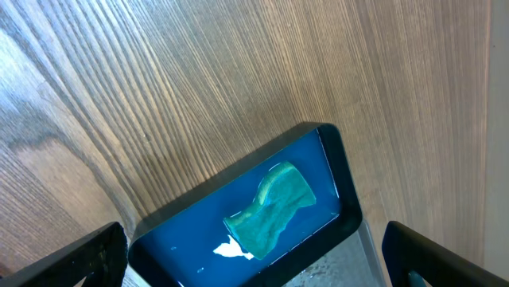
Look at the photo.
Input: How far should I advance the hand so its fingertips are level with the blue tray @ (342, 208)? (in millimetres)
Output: 240
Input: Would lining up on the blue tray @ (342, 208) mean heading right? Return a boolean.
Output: true
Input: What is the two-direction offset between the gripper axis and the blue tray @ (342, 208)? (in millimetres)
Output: right: 133 / down: 189
